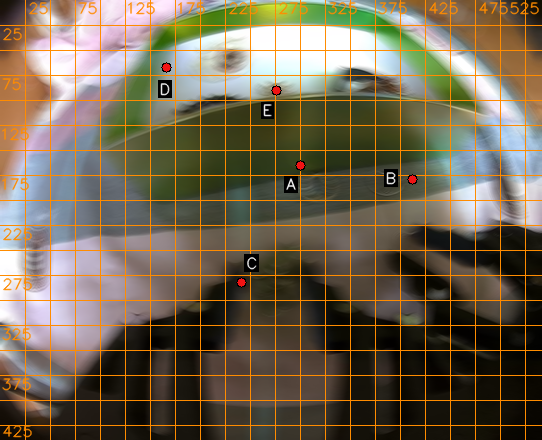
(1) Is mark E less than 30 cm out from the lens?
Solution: Yes
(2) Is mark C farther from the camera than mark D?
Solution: No
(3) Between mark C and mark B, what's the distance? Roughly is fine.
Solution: Approx. 15 cm
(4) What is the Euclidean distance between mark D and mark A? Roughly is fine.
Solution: Approx. 18 cm
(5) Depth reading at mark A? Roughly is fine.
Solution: Approx. 13 cm
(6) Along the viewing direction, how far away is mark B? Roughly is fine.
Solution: Approx. 14 cm
